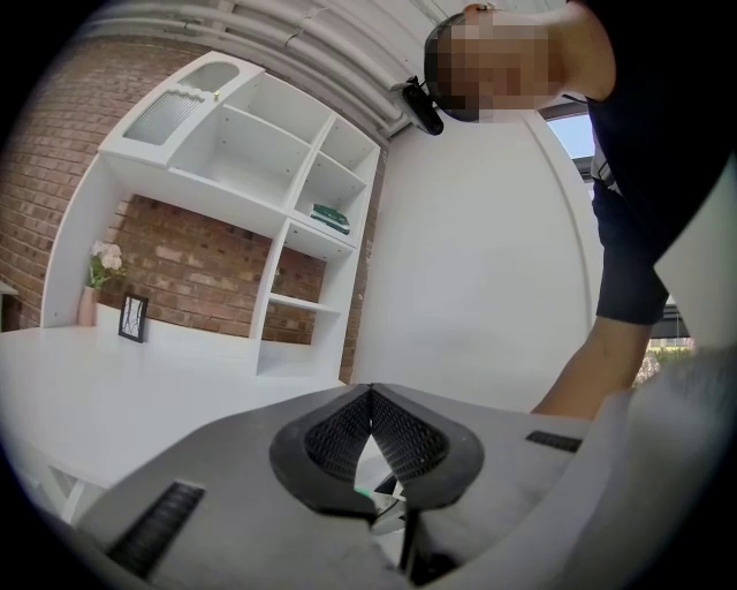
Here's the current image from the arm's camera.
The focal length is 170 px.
Operator: Which is the closer of the two, the spot at (451, 203) or the spot at (257, 169)?
Robot: The spot at (257, 169).
Operator: Length of the straight line joining the spot at (257, 169) and the spot at (519, 250), in centimetres?
Robot: Roughly 120.7 cm.
Operator: How far away from the viewer does the spot at (252, 210) sit, in centimetres?
Robot: Its depth is about 49.1 cm.
Operator: Could you tell me how far apart the spot at (352, 240) and the spot at (479, 184) really are, in centimetres?
Robot: approx 70.5 cm
